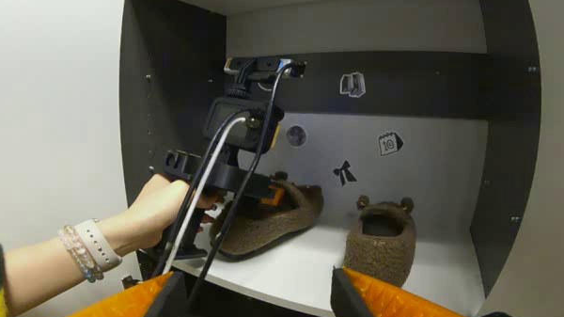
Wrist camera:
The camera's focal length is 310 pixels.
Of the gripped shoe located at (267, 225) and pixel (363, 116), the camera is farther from pixel (363, 116).
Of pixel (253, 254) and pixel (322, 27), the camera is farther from pixel (322, 27).
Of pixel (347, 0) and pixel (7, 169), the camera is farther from pixel (347, 0).
